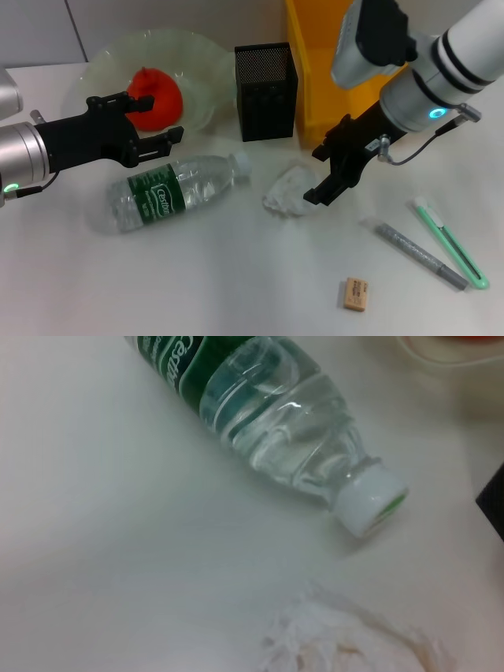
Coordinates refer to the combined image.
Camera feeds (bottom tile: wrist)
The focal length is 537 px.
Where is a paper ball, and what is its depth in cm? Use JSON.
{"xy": [350, 646], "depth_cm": 23.7}
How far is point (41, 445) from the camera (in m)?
0.291
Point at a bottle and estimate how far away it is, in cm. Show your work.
Location: (253, 424)
Edges: (216, 436), (302, 350)
Apparent span = sqrt((302 - 216)**2 + (436 - 350)**2) = 122 px
True span ~ 5.7 cm
Depth = focal length * true span / apparent span = 537 * 5.7 / 122 = 25.1 cm
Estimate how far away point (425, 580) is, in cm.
25.1
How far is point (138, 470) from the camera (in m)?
0.282
